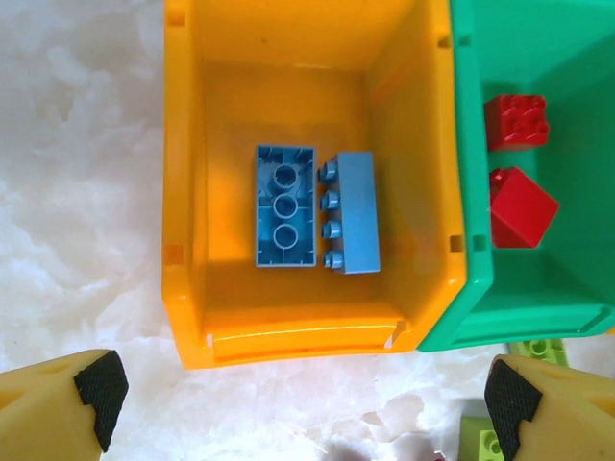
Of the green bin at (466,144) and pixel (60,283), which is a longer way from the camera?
Pixel (60,283).
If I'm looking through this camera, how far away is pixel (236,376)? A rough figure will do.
It's about 214mm away.
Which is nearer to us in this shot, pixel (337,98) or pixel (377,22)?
Pixel (377,22) is the nearer one.
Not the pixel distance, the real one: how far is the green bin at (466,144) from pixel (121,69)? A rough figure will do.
About 187mm apart.
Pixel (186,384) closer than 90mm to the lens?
No
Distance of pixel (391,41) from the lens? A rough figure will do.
Its depth is about 195mm.
